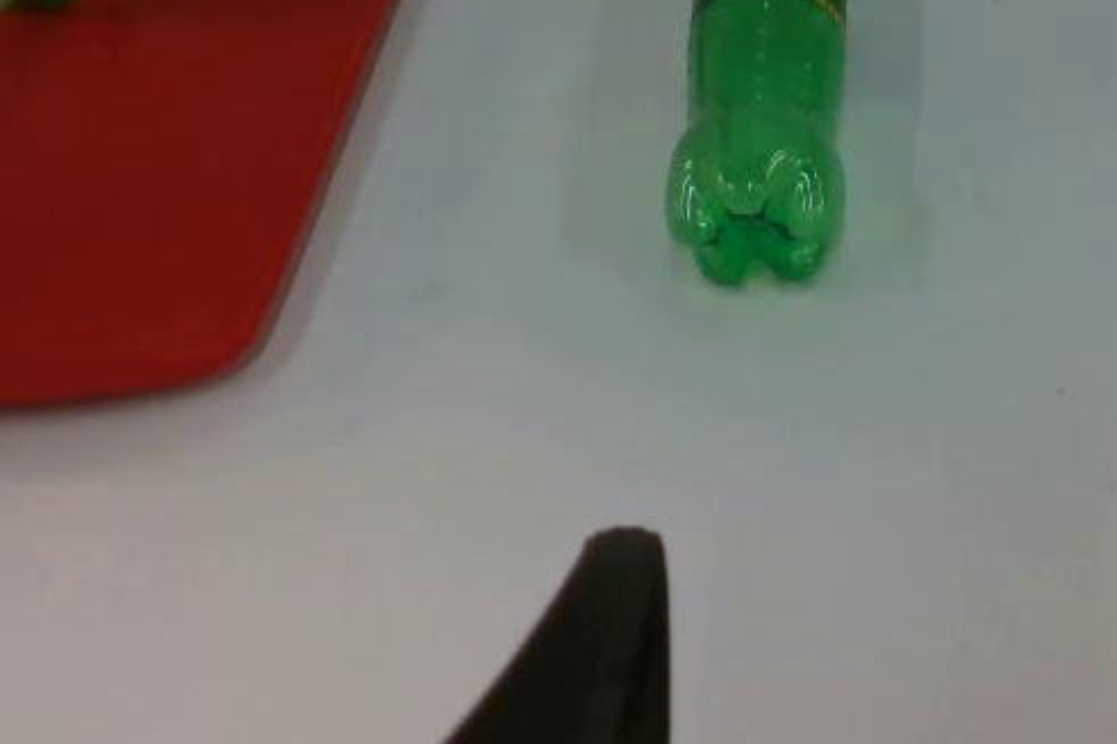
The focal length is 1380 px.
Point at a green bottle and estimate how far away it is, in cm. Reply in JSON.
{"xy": [756, 180], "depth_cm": 45.4}
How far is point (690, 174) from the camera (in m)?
0.462
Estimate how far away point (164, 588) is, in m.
0.427
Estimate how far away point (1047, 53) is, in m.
0.557
